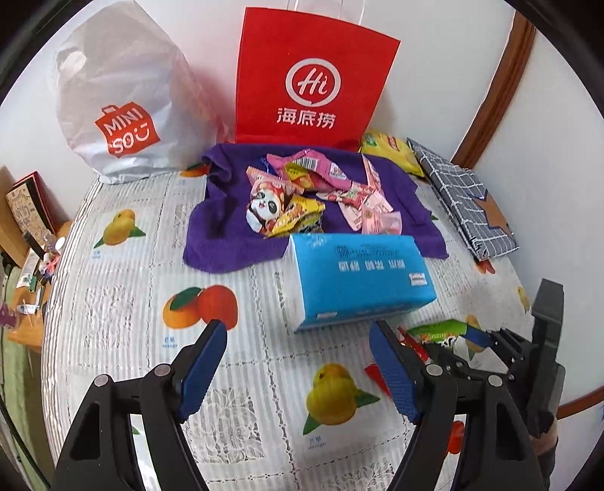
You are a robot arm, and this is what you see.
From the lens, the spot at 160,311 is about 215 millimetres away.
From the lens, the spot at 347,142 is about 374 millimetres away.
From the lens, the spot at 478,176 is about 540 millimetres away.
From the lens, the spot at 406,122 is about 474 millimetres away.
